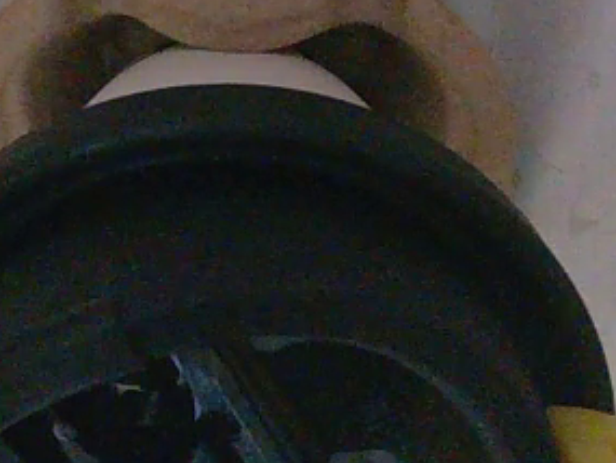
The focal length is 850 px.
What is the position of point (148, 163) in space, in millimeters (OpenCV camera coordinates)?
(-16, -7, 84)

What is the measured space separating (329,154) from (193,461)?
0.104 feet

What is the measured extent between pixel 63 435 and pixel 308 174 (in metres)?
0.034

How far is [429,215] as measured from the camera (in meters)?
0.090

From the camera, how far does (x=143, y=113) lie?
0.084 meters

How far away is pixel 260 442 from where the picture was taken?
7.5 cm

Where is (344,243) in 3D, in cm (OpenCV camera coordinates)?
(0.3, 0.1, 7.9)

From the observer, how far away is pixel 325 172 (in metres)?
0.086

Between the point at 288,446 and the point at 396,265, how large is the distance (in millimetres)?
19

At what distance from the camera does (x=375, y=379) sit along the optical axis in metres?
0.076

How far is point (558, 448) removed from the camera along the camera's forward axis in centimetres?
8.7

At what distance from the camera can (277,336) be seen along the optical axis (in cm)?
7.2

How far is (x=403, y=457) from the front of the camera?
0.260 ft

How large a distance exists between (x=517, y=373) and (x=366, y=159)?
0.96 inches

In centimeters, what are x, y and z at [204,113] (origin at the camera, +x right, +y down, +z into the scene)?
(-1.0, -1.2, 8.3)

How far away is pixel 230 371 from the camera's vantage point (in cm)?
7.3
